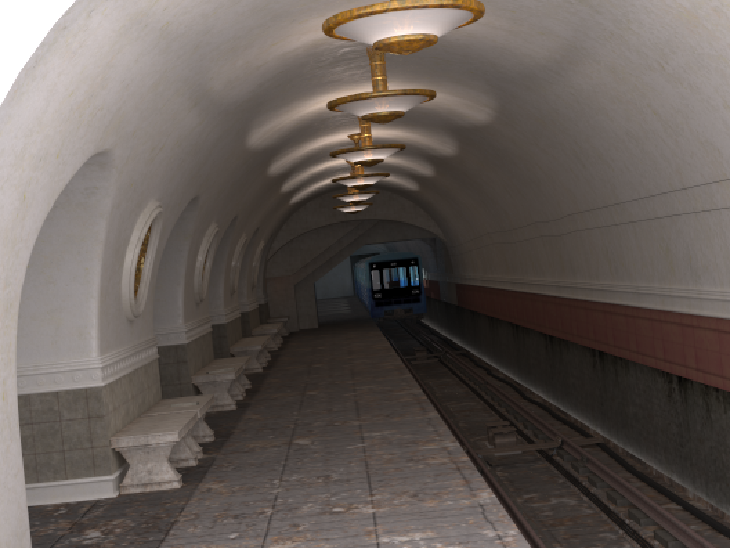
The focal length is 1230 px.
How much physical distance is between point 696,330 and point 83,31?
7.38 meters

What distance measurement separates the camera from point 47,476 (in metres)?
10.7

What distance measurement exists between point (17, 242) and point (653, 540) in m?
6.67

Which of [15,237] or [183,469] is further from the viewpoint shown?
[183,469]

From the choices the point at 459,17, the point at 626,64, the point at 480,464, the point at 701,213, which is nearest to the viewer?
the point at 459,17

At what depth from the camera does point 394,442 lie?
12.2 meters

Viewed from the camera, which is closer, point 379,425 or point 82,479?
point 82,479

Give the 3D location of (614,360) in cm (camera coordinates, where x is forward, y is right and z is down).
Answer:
(1633, 331, 115)

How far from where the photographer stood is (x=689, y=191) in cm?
1123

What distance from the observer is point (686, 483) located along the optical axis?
44.0 feet

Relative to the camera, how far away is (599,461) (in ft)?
47.5

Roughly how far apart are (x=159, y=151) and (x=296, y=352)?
53.9ft

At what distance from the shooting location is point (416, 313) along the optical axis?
154 feet

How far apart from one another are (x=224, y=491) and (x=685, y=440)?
5.47 metres

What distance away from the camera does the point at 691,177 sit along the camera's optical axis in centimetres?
1095

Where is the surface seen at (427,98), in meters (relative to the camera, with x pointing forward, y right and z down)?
(11.26, 0.58, -1.61)

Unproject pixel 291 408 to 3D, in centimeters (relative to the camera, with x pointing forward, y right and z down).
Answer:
(1614, -98, 178)

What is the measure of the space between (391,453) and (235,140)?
4.95 metres

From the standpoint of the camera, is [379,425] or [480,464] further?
[480,464]

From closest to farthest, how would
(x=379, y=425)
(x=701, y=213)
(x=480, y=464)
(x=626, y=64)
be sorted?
(x=626, y=64), (x=701, y=213), (x=379, y=425), (x=480, y=464)

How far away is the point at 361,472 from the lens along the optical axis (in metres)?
10.6

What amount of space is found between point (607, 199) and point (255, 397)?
6.40 metres

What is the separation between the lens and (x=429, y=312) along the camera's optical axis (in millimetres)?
49503
